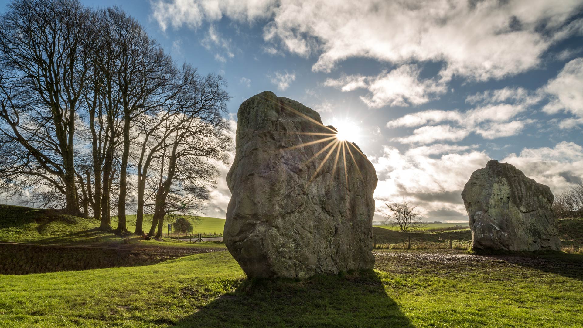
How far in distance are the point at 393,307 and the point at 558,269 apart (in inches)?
445

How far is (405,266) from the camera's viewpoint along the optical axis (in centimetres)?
1448

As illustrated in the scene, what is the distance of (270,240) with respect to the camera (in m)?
8.87

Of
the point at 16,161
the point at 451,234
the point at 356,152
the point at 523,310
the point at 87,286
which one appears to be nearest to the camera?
the point at 523,310

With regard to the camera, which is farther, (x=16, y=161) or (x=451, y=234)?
(x=451, y=234)

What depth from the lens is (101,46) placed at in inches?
870

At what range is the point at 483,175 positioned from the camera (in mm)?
20719

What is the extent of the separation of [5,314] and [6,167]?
17.2 meters

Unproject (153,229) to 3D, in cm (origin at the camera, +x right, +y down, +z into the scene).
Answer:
(-1365, 644, 2909)

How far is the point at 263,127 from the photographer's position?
1030cm

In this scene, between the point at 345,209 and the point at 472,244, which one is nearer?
the point at 345,209

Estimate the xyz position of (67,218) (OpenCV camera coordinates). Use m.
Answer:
(-16.65, 4.05, 21.86)

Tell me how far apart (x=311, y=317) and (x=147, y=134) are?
2485cm

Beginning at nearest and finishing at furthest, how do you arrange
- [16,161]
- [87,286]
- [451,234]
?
[87,286] → [16,161] → [451,234]

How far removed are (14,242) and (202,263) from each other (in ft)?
35.2

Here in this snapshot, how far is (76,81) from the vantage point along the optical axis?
76.0ft

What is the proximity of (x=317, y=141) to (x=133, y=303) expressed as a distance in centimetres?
826

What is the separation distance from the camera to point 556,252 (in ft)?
63.7

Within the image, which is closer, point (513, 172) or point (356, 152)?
point (356, 152)

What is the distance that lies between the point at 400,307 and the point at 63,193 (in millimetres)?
23297

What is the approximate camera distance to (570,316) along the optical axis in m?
7.19

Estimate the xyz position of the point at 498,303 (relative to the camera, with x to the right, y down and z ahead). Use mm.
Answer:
(5902, 3982, 8375)

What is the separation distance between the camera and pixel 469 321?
6.92 m
